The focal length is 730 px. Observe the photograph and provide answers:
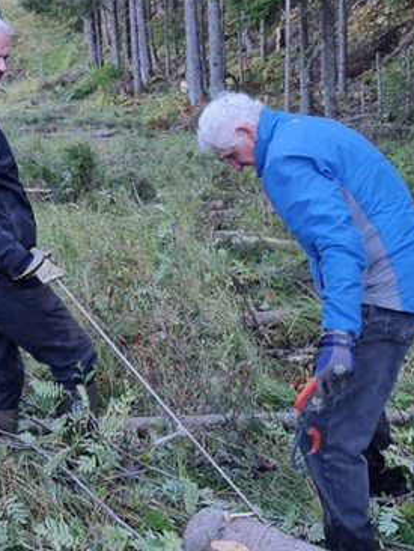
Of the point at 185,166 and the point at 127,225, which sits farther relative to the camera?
the point at 185,166

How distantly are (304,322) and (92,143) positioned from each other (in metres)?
8.16

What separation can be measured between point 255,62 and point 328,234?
19290mm

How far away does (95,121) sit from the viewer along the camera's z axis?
17.0 meters

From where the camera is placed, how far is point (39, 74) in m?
33.2

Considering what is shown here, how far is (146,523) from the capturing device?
2.89m

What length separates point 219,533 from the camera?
2.68 m

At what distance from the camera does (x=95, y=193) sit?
7842mm

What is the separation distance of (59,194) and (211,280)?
3.47m

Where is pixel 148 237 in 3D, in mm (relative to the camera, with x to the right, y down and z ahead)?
(-488, -323, 5993)

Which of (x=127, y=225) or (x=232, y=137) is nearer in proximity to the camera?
(x=232, y=137)

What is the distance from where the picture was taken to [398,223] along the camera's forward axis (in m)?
2.61

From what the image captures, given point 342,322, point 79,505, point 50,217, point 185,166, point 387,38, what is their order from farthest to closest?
point 387,38 → point 185,166 → point 50,217 → point 79,505 → point 342,322

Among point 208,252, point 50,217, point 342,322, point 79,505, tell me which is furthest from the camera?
point 50,217

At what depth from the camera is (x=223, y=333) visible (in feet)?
14.7

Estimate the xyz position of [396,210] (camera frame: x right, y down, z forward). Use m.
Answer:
(0.67, -0.24, 2.60)

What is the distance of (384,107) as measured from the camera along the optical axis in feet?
37.2

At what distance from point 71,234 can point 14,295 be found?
2803mm

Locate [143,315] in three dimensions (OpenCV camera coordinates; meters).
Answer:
(-0.41, 0.25, 4.70)

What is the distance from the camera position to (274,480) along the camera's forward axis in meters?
3.37

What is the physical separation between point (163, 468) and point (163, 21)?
76.0 ft

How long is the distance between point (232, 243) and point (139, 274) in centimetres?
108

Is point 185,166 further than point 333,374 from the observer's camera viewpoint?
Yes
